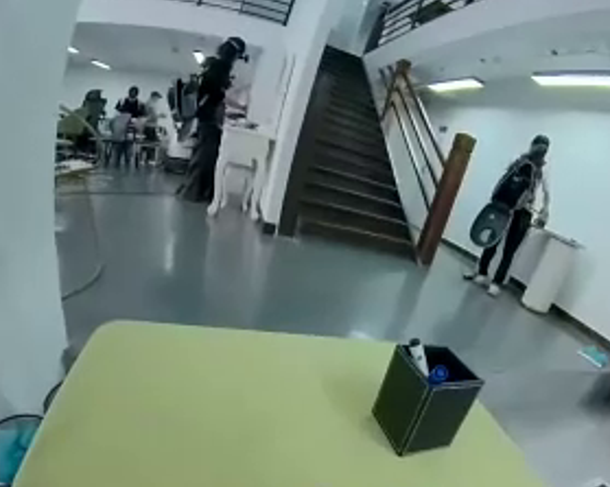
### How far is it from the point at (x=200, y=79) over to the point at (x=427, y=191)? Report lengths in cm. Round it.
Close to 239 centimetres.

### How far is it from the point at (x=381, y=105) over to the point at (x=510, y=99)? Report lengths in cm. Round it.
Close to 172 centimetres.

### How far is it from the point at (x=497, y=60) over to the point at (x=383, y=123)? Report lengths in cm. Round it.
Close to 161 centimetres.

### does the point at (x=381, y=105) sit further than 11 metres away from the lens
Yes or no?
No.

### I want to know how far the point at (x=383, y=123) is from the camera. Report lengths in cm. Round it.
Somewhere near 446 centimetres.

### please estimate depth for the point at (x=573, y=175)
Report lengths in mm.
Close to 2746 millimetres.

